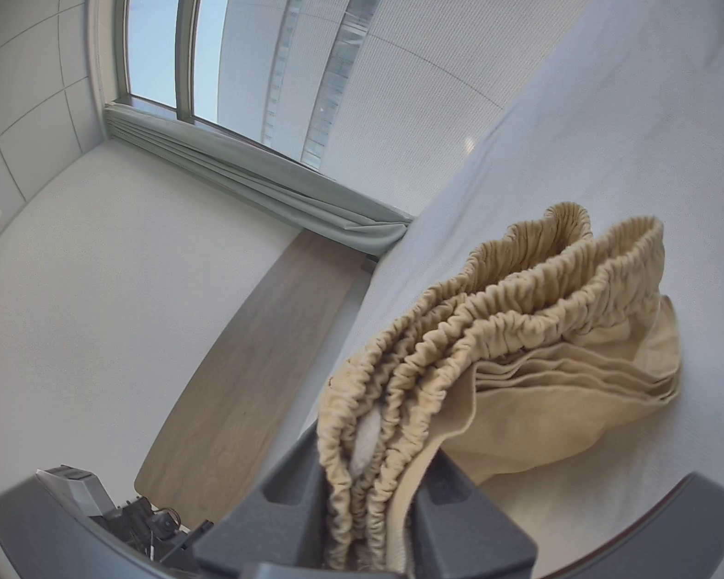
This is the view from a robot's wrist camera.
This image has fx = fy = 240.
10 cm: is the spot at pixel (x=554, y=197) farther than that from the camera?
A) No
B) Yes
B
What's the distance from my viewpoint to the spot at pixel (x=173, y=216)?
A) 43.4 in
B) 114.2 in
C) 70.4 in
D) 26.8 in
A
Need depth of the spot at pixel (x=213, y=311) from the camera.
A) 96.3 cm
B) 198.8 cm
A
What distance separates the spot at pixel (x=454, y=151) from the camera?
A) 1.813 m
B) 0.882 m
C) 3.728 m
B
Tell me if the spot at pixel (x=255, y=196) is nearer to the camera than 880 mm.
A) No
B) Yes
A
